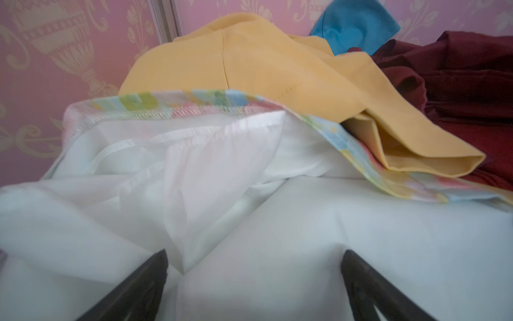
- how far should the hand go to the side and up or down to be in front of the mustard yellow cloth located at column 239, row 54
Report lengths in cm.
- 1.2 cm left and 9.3 cm up
- how far should the hand go to the side and up or down to be in front of the maroon cloth located at column 453, row 76
Report lengths in cm.
- 24.5 cm right and 7.2 cm up
- Quick check: fingertips to the mustard yellow cloth located at column 239, row 54, along the approach axis, how far? Report lengths in cm.
- 13.1 cm
- How far should I advance the hand so its fingertips are level with the maroon cloth located at column 453, row 76? Report lengths in cm.
- 17.3 cm
